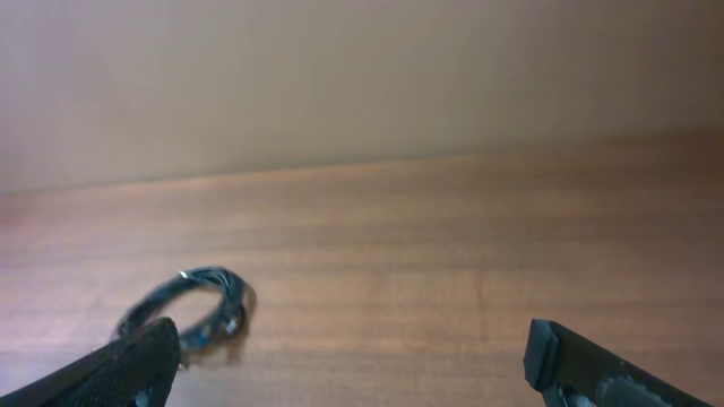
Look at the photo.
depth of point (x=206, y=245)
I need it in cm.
51.1 cm
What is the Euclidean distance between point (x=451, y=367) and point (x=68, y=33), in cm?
74.8 cm
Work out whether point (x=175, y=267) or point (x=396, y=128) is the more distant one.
Point (x=396, y=128)
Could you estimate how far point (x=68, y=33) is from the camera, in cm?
59.3 cm
